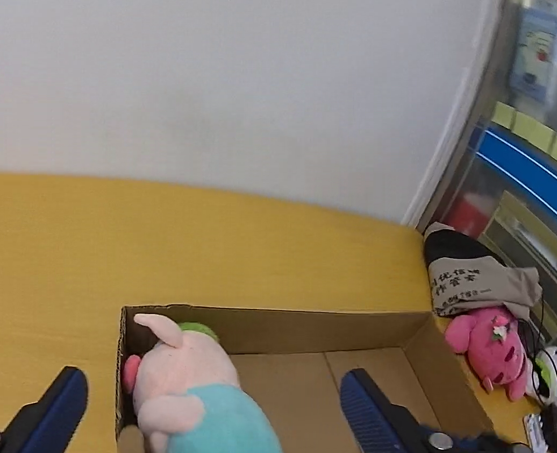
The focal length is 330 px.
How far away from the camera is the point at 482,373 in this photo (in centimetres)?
50.1

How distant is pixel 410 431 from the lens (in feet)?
0.247

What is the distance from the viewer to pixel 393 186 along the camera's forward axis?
977mm

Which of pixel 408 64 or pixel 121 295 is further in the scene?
pixel 408 64

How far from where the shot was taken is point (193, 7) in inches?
21.33

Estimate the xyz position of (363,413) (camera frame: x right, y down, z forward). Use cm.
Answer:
(3.1, 6.0, 9.4)

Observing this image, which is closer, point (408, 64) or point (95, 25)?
point (95, 25)

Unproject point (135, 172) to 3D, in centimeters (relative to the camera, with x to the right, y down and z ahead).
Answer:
(-31.5, -12.9, 69.1)

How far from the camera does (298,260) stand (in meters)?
0.627

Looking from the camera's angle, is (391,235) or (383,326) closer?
(383,326)

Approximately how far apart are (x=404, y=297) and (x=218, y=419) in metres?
0.562

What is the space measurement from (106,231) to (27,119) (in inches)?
13.30

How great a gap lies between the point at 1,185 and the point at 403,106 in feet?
3.271

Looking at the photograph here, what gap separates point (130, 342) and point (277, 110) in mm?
605

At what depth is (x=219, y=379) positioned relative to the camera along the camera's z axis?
238mm

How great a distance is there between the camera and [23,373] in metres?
0.241

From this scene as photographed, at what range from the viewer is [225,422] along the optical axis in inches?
7.78

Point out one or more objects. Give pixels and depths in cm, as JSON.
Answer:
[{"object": "cardboard box", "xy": [327, 331], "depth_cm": 39.8}, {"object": "pink plush", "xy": [488, 352], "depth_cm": 49.6}, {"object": "pig toy", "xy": [203, 417], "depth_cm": 19.7}, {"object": "yellow table", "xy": [4, 282], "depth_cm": 32.4}]
